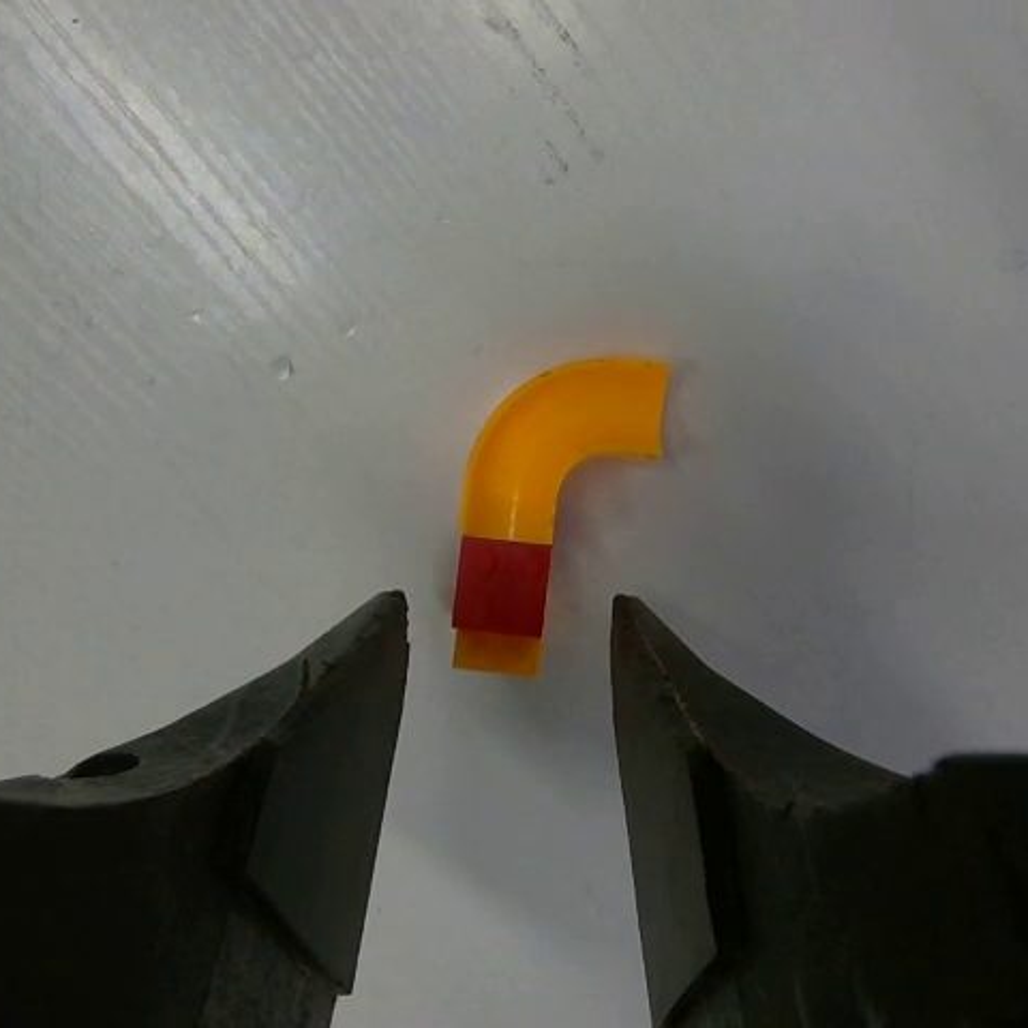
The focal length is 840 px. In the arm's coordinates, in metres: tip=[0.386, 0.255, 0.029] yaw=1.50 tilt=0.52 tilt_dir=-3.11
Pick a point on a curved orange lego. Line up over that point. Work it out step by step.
Curved orange lego: at (551, 440)
Going straight down, the gripper lands at: (505, 613)
Offset right in the picture ≈ 0.009 m
Offset up in the picture ≈ 0.032 m
Picture right, in the arm's axes = (cos(yaw), sin(yaw)) = (cos(1.50), sin(1.50)) = (0.071, 0.997)
Picture up, in the arm's axes = (-sin(yaw), cos(yaw)) = (-0.997, 0.071)
Move = offset right × picture right + offset up × picture up = 0.009 × (0.071, 0.997) + 0.032 × (-0.997, 0.071) = (-0.031, 0.011) m
New position = tip + move = (0.386, 0.255) + (-0.031, 0.011) = (0.355, 0.266) m
Length of the move = √((-0.031)² + 0.011²) = 0.033 m
Lined up to begin with (within 0.02 m)? 0.033 ≥ 0.02, so no
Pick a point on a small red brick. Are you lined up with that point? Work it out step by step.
Small red brick: at (502, 583)
Going straight down, the gripper lands at: (505, 613)
Offset right in the picture ≈ 0.001 m
Offset up in the picture ≈ 0.007 m
Picture right, in the arm's axes = (cos(yaw), sin(yaw)) = (cos(1.50), sin(1.50)) = (0.071, 0.997)
Picture up, in the arm's axes = (-sin(yaw), cos(yaw)) = (-0.997, 0.071)
Move = offset right × picture right + offset up × picture up = 0.001 × (0.071, 0.997) + 0.007 × (-0.997, 0.071) = (-0.007, 0.001) m
New position = tip + move = (0.386, 0.255) + (-0.007, 0.001) = (0.379, 0.256) m
Length of the move = √((-0.007)² + 0.001²) = 0.007 m
Lined up (within 0.02 m)? 0.007 < 0.02, so yes
